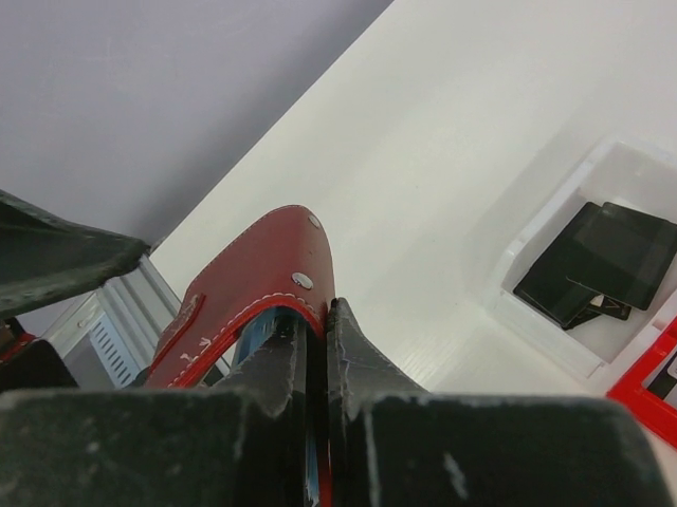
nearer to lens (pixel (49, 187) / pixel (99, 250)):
Pixel (99, 250)
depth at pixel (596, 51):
20.1 in
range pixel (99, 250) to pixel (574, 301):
15.7 in
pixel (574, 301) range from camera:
15.9 in
